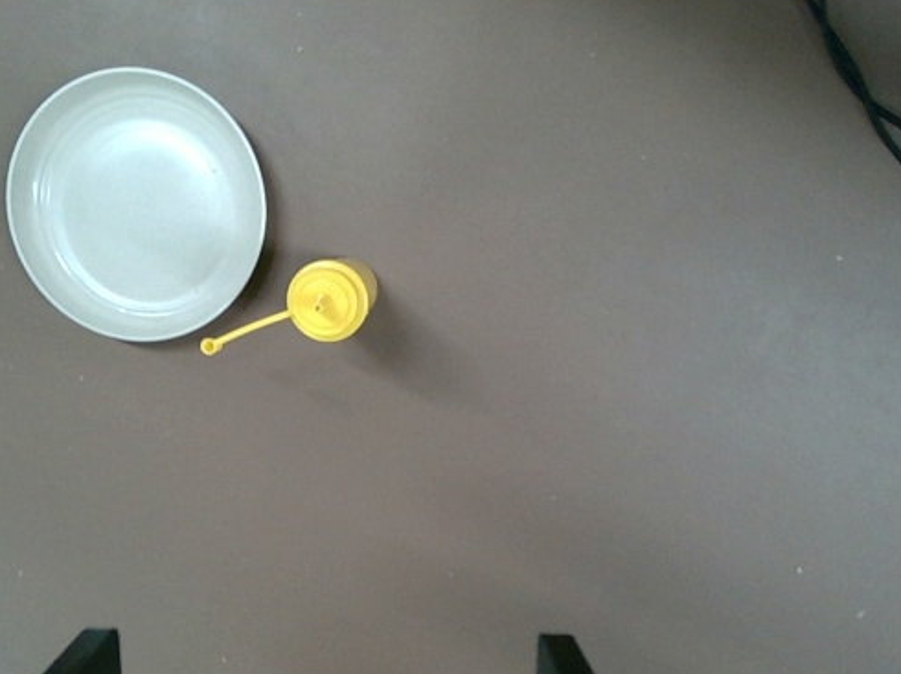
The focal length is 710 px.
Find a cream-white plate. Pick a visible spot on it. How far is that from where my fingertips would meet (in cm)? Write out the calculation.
Where the fingertips would meet: at (334, 649), depth: about 16.4 cm
Cream-white plate: at (133, 186), depth: about 54.4 cm
Ahead = object depth - fingertip depth = 54.4 - 16.4 = 38.0 cm
Right of the fingertips: about -18.0 cm
Down from the fingertips: about -21.6 cm
Straight-line distance = sqrt(ahead^2 + right^2 + down^2) = sqrt(38.0^2 + (-18.0)^2 + (-21.6)^2) = 47.3 cm
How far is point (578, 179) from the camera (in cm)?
52.8
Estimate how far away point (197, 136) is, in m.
0.53
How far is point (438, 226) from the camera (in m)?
0.54
